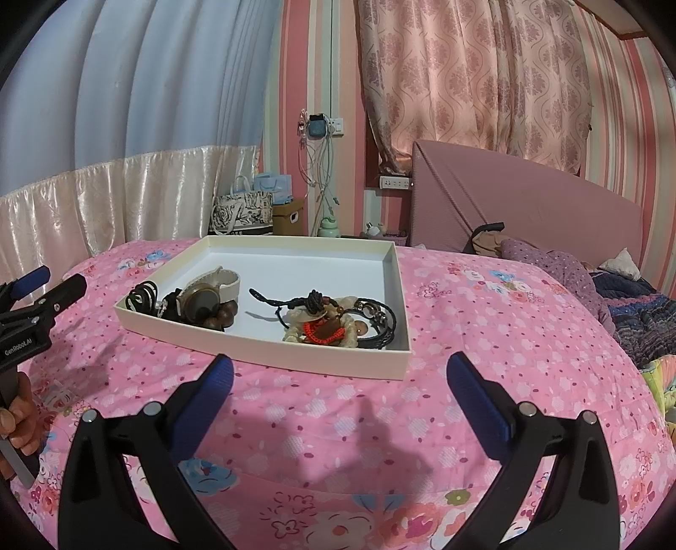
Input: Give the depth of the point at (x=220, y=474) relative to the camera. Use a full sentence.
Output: In this image, the depth of the point at (x=220, y=474) is roughly 11.6 cm.
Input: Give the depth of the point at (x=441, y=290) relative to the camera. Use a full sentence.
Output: In this image, the depth of the point at (x=441, y=290) is roughly 31.4 cm.
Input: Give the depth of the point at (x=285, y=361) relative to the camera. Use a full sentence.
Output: In this image, the depth of the point at (x=285, y=361) is roughly 20.5 cm.
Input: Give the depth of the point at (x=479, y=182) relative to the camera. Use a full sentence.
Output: In this image, the depth of the point at (x=479, y=182) is roughly 104.8 cm.
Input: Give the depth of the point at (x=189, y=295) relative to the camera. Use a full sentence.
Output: In this image, the depth of the point at (x=189, y=295) is roughly 22.2 cm.
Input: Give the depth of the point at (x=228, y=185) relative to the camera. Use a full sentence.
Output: In this image, the depth of the point at (x=228, y=185) is roughly 102.8 cm.
